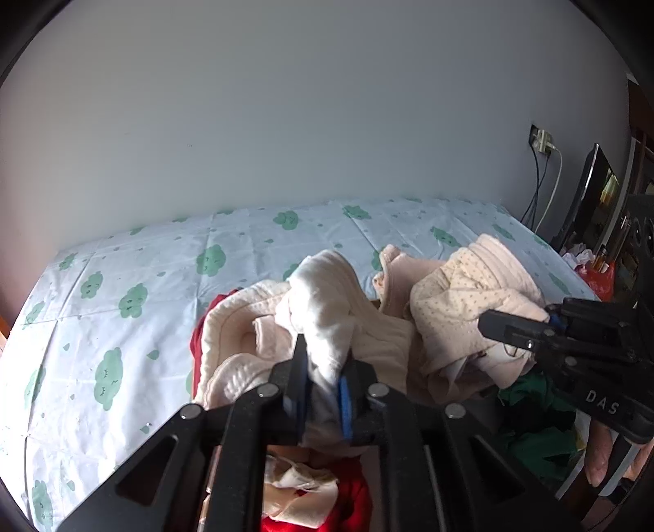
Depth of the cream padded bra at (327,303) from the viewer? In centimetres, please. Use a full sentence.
The distance from the camera to the cream padded bra at (327,303) is 11.3 centimetres.
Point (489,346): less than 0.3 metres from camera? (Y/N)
Y
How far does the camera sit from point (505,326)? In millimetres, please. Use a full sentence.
Looking through the camera, point (505,326) is about 115 millimetres away.
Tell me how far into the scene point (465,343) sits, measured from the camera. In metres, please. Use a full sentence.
In this image, the depth of point (465,343) is roughly 0.134 metres.
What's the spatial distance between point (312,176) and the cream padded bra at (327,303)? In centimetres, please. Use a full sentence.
From point (312,176) to the cream padded bra at (327,303) it is 38.2 centimetres.
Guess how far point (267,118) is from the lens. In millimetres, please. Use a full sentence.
The estimated depth of point (267,118) from the camera is 346 millimetres.
